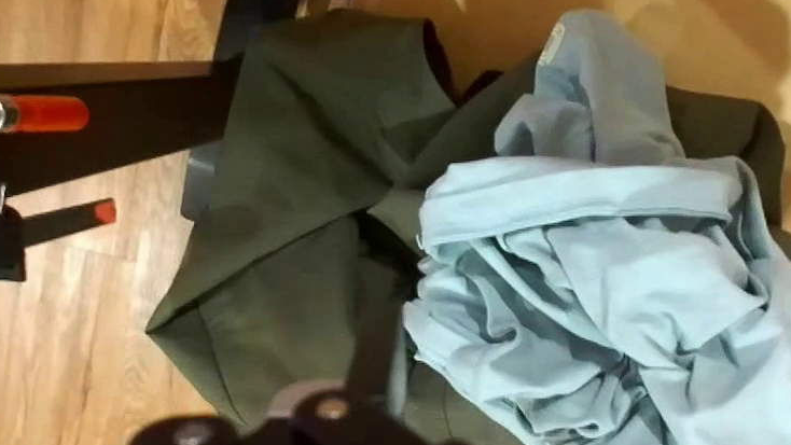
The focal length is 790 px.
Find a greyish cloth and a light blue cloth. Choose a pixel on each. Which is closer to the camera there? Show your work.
Greyish cloth: at (347, 131), depth ~ 56.3 cm
Light blue cloth: at (615, 315), depth ~ 35.2 cm
Depths: 35.2 < 56.3
Closer: light blue cloth
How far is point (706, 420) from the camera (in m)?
0.37
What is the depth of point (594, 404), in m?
0.41
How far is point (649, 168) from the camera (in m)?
0.35
